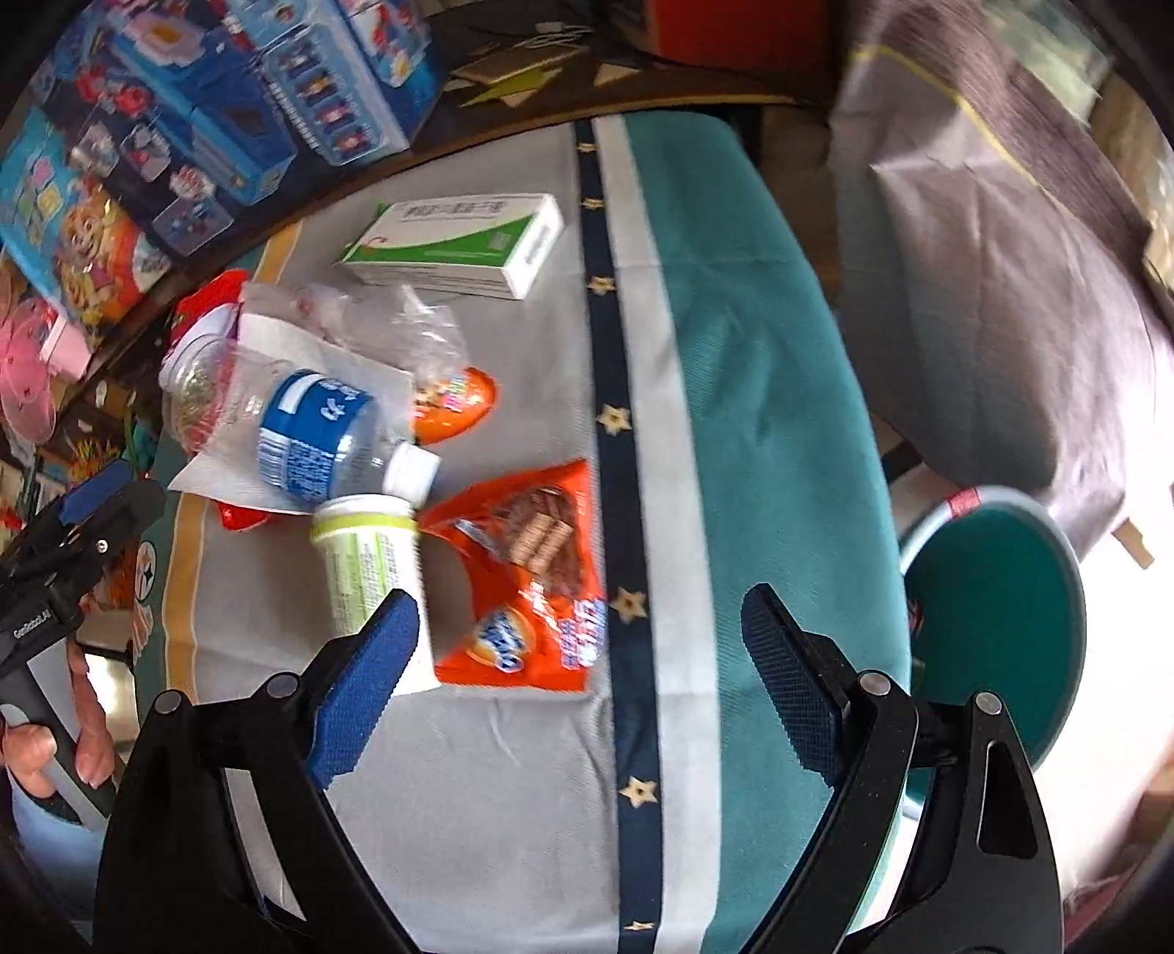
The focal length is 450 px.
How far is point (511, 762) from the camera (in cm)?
17.5
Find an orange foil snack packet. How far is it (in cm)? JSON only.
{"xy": [528, 580], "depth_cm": 16.6}
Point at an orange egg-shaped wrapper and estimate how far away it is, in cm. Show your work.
Position in the image: (454, 403)
Edges: (413, 426), (495, 385)
Apparent span = sqrt((495 - 413)^2 + (426 - 385)^2) = 92 px
True span ≈ 5.0 cm
Distance = focal length * true span / apparent span = 450 * 5.0 / 92 = 24.5 cm
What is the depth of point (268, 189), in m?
0.341
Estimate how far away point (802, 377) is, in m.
0.210
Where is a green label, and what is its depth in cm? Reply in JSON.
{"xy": [367, 557], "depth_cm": 17.3}
